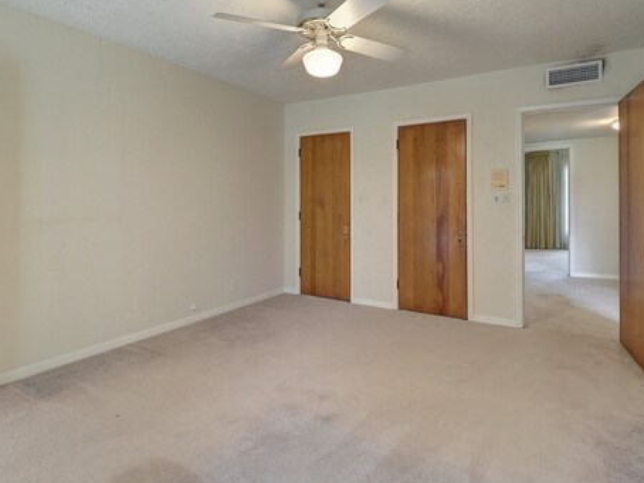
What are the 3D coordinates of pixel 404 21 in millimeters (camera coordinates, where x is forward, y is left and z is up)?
(2628, -594, 1571)

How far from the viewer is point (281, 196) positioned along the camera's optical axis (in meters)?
5.12

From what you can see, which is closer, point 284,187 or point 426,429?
point 426,429

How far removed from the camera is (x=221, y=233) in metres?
4.26

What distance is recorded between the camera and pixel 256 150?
15.2 feet

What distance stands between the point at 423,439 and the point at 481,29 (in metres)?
2.76

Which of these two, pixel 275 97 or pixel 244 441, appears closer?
pixel 244 441

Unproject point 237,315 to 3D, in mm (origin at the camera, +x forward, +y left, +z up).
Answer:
(4260, 884, -756)

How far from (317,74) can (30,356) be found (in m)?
2.73

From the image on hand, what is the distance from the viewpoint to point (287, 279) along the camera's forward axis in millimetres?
5253

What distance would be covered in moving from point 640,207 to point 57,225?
4.21 metres

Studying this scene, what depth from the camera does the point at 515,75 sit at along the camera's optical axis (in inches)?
142

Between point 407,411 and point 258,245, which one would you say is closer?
point 407,411

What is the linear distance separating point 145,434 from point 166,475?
391 mm

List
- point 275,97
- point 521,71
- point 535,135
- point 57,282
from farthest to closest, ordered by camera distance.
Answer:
point 535,135 > point 275,97 > point 521,71 > point 57,282

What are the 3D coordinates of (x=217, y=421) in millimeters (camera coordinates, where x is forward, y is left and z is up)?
(2270, 567, -974)

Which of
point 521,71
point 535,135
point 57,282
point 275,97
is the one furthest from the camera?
point 535,135

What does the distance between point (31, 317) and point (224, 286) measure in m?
1.80

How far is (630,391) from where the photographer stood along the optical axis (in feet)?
8.24

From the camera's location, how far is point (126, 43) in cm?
308

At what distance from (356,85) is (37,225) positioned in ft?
10.5

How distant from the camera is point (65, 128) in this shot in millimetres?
2880

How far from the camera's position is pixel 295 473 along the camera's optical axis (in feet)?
6.04
